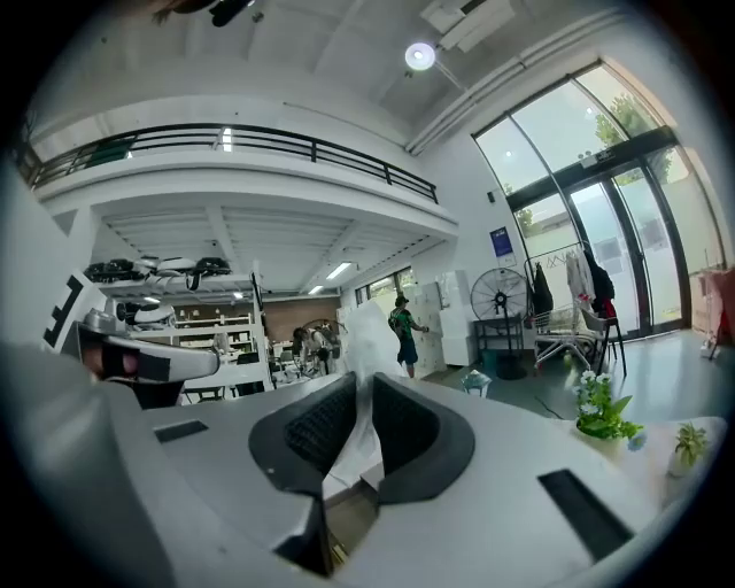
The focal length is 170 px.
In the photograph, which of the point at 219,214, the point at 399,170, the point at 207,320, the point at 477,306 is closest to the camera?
the point at 219,214

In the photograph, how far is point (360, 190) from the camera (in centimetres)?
204.8

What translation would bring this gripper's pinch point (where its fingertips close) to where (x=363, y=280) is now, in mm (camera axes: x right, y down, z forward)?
(-165, -423, 5877)

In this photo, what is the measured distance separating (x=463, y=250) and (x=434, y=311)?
4.305 ft

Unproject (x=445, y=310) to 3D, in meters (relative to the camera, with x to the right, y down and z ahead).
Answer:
(1.367, 0.343, 2.946)

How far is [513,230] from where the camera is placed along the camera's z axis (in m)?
2.287

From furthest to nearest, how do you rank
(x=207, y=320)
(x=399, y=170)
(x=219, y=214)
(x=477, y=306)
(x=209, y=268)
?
(x=207, y=320) → (x=399, y=170) → (x=477, y=306) → (x=219, y=214) → (x=209, y=268)

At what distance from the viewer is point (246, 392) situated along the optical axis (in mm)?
1684

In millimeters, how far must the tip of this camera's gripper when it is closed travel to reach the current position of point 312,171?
2129

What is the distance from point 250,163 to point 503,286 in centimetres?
344.9

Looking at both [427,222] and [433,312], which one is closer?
[427,222]

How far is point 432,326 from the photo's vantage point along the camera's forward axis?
3263 mm

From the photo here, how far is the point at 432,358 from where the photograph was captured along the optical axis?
3224mm

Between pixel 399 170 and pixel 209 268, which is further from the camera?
pixel 399 170

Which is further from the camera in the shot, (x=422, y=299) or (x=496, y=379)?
(x=422, y=299)

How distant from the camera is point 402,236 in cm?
355.9

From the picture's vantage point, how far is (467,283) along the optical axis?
302.8 centimetres

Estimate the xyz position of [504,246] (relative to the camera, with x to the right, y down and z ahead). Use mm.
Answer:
(2290, -759, 2437)

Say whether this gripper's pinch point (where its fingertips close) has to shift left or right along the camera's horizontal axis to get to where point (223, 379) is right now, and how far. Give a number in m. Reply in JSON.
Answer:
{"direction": "left", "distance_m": 1.197}

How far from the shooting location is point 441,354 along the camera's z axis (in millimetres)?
3063

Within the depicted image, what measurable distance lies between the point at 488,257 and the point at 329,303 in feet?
16.330

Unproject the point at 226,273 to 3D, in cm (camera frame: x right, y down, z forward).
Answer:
(-136.7, -17.0, 140.3)

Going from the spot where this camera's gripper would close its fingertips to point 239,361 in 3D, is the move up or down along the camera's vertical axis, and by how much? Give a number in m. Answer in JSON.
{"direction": "down", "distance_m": 0.779}

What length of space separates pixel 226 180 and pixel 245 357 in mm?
1960

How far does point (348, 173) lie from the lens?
187.3 cm

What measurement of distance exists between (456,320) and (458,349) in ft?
1.619

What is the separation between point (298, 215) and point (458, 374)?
3.421 metres
